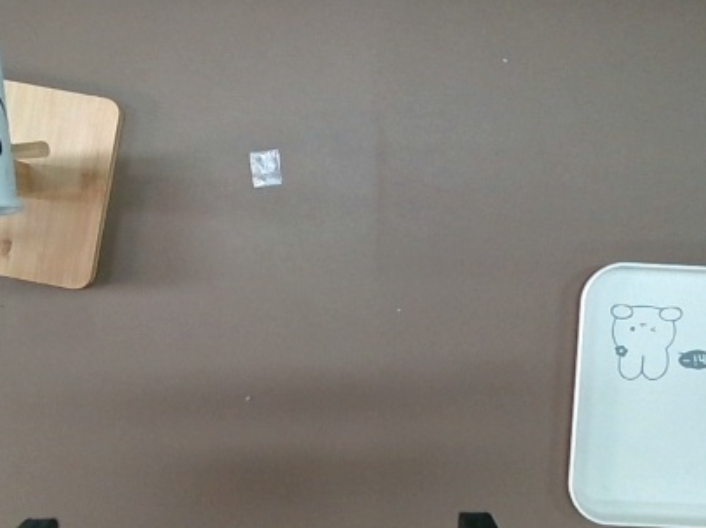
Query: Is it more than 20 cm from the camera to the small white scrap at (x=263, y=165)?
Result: yes
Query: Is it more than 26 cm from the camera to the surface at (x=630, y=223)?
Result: yes
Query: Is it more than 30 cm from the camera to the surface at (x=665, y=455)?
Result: yes
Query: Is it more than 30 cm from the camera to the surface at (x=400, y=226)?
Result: yes
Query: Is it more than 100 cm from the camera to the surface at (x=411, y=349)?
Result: no
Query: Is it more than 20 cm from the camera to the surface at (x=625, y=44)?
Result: yes
